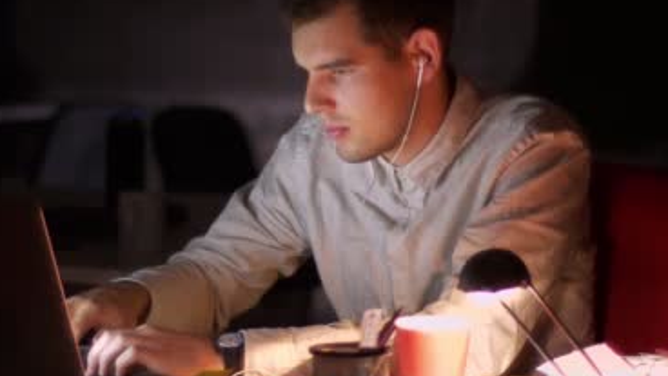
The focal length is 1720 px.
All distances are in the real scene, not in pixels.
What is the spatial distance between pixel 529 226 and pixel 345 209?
16.8 inches

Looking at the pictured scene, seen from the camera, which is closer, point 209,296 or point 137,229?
point 209,296

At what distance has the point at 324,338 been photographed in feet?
8.18

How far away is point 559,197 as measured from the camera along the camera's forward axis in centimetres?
257

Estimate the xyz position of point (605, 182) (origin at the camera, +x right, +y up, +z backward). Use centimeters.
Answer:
(42, 1, -270)

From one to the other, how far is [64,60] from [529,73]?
6.94 ft

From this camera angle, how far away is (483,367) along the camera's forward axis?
239cm

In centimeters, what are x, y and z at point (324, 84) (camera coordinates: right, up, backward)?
(-2, 16, -263)

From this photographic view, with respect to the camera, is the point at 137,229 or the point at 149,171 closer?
the point at 137,229

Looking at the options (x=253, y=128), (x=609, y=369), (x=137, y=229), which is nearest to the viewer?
(x=609, y=369)

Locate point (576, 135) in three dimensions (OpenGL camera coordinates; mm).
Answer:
(370, 80, -2637)

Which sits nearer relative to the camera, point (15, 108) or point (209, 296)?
point (209, 296)

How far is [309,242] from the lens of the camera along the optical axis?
2969 millimetres

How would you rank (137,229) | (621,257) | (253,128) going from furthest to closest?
(253,128)
(137,229)
(621,257)

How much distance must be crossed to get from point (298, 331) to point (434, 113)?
1.51ft

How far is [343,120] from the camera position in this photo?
2639 millimetres

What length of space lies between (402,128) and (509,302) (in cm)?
37

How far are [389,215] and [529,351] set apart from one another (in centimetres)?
34

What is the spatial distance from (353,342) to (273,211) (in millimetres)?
555

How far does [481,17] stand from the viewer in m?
6.48

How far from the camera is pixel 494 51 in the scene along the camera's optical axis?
21.2ft

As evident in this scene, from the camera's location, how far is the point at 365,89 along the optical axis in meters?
2.65

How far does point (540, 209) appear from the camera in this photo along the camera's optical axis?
2.54 metres
